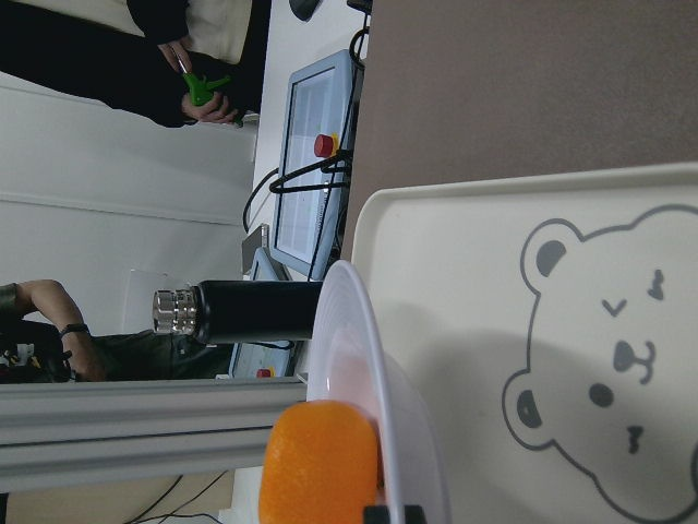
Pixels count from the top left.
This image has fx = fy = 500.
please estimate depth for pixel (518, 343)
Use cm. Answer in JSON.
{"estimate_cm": 23.8}

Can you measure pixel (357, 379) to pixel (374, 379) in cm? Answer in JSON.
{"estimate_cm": 11.3}

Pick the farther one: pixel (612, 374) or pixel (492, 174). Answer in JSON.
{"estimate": "pixel (492, 174)"}

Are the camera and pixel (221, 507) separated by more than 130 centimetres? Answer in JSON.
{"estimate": false}

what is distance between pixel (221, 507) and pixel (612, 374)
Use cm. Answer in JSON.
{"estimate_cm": 101.0}

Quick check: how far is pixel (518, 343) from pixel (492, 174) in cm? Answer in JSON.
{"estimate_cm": 9.0}

